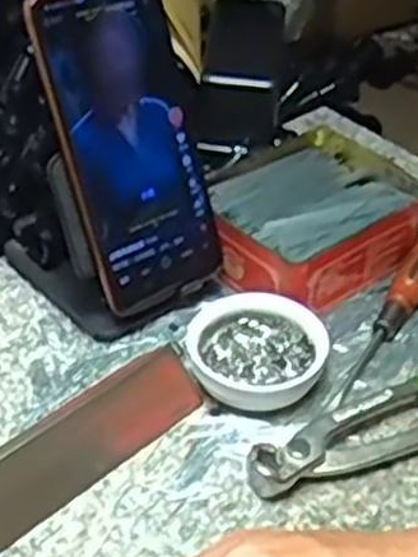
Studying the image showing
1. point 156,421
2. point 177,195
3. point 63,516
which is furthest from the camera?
point 177,195

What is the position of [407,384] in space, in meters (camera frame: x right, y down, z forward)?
(0.105, 0.056, 0.480)

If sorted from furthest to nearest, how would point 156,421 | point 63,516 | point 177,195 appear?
1. point 177,195
2. point 156,421
3. point 63,516

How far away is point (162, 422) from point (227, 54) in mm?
358

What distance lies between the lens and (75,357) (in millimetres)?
511

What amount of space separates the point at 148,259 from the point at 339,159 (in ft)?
0.566

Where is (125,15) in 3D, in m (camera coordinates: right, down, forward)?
(-0.043, -0.135, 0.490)

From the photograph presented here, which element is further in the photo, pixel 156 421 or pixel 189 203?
pixel 189 203

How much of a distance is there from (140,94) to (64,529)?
9.04 inches

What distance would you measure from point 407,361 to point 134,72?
0.714 feet

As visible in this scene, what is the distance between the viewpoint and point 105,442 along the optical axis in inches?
17.89

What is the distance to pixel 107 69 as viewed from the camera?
49.0 centimetres

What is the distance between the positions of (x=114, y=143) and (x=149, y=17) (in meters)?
0.070

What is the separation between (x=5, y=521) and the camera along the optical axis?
0.418m

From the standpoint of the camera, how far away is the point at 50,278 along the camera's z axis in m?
0.550

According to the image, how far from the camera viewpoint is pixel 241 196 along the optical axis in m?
0.563

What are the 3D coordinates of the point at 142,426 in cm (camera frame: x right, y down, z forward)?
(-3.4, 7.6, 46.8)

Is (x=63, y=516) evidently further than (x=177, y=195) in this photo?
No

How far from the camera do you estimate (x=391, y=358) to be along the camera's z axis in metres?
0.517

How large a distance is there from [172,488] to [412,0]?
0.608 m

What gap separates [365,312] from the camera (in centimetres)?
54.4

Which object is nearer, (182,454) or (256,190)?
(182,454)

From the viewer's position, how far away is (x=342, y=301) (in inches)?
21.57
